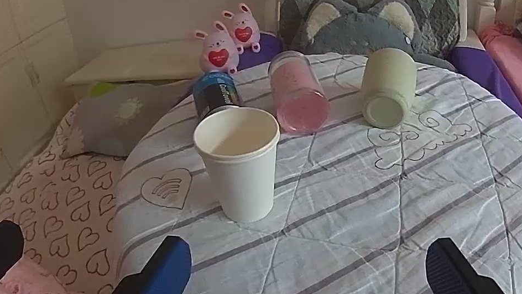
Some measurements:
Query: If the pink cup at (297, 97) is pushed straight away from the pale green cup at (388, 94), which way does the pink cup at (297, 97) slide in the image, right or left?
(A) left
(B) right
Result: A
Query: Ranking the objects by how close they appear to the image's bottom edge, closest first, does the pink cup at (297, 97) rank above the white paper cup at (241, 166)?
(A) yes
(B) no
Result: B
Query: To keep a napkin apart from the striped cover at (396, 216), which side of the photo, left or right, should it be placed on?
(A) left
(B) right
Result: A
Query: A robot ignoring depth compares the image sizes of the pale green cup at (388, 94) and the white paper cup at (241, 166). Would it underestimate or overestimate the true size of the white paper cup at (241, 166) relative to the pale green cup at (388, 94)?
(A) overestimate
(B) underestimate
Result: A
Query: With +z pointing forward from the camera, does the white paper cup at (241, 166) have the lesser z coordinate compared with the pink cup at (297, 97)?
(A) no
(B) yes
Result: B
